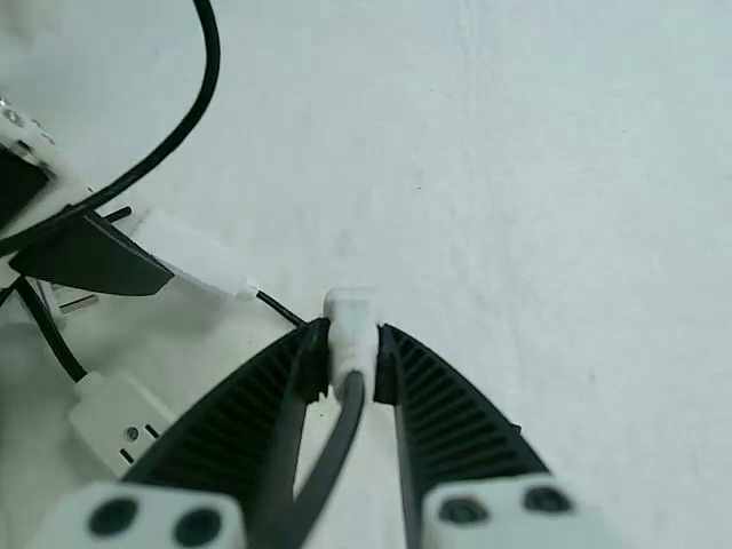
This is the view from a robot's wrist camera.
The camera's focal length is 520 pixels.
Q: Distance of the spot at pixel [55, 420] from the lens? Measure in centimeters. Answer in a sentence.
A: Seen from the camera, the spot at pixel [55, 420] lies at a depth of 22.2 centimeters.
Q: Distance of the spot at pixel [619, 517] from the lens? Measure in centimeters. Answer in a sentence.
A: Seen from the camera, the spot at pixel [619, 517] lies at a depth of 21.5 centimeters.
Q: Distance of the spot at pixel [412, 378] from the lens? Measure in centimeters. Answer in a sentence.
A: Seen from the camera, the spot at pixel [412, 378] lies at a depth of 11.5 centimeters.
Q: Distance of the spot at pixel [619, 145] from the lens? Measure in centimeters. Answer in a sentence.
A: Seen from the camera, the spot at pixel [619, 145] lies at a depth of 28.7 centimeters.
